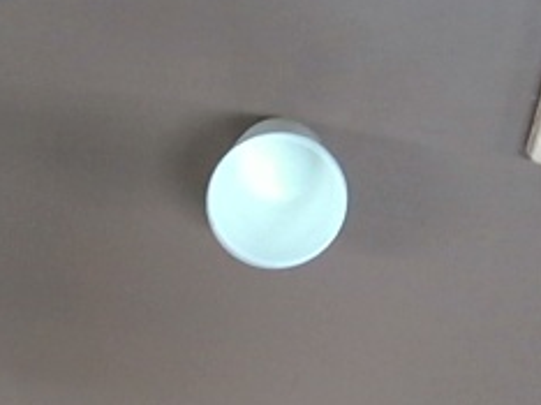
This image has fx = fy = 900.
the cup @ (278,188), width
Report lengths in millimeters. Approx. 77mm.
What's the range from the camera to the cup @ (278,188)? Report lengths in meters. Approx. 0.506m.
